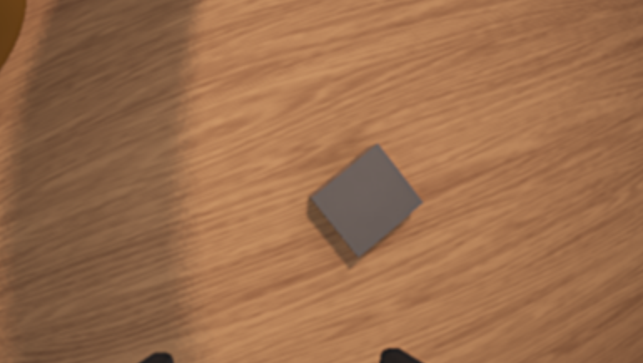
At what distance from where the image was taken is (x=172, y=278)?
238 mm

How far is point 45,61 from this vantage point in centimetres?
22.9

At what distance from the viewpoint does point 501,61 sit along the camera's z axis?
25.6 cm

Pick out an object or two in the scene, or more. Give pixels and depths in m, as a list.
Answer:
- block [366, 199]: 0.224 m

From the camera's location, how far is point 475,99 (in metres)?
0.254

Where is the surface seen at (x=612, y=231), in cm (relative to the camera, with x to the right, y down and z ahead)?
(19.7, 3.2, 26.6)

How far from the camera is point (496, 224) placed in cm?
25.6

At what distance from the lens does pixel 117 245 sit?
235 mm

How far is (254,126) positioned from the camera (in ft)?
0.794

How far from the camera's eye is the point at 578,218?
262mm
